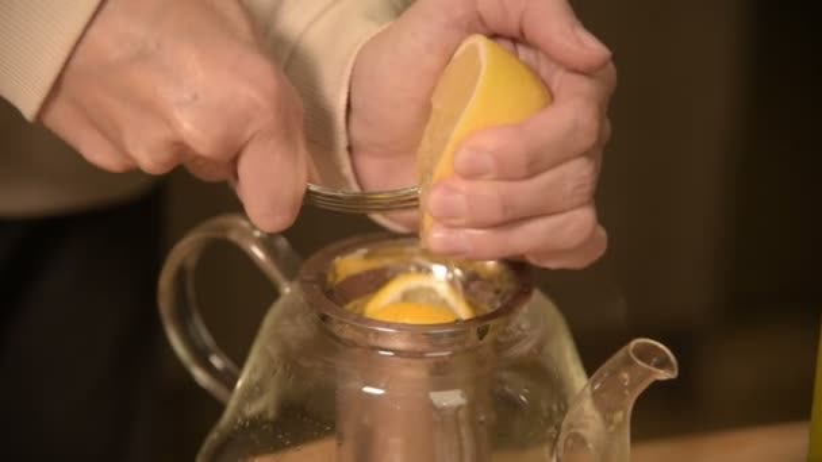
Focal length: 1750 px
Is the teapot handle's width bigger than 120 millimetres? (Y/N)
N
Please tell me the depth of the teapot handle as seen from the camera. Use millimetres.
~727 millimetres
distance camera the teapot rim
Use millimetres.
~604 millimetres
